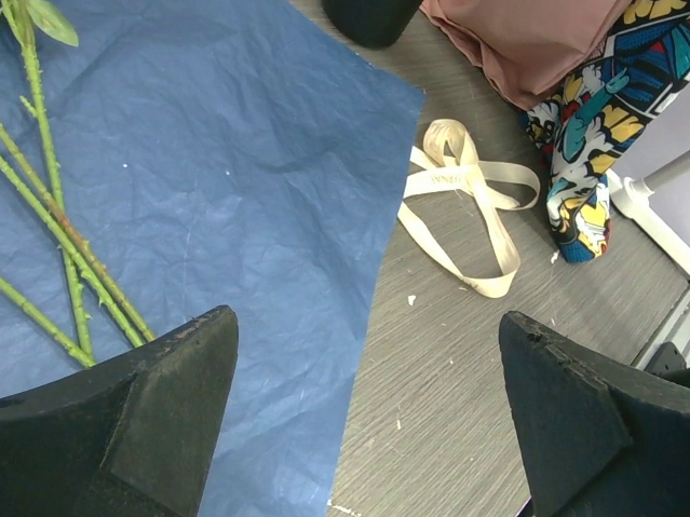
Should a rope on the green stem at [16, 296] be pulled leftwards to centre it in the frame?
no
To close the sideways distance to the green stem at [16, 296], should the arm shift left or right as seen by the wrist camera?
left
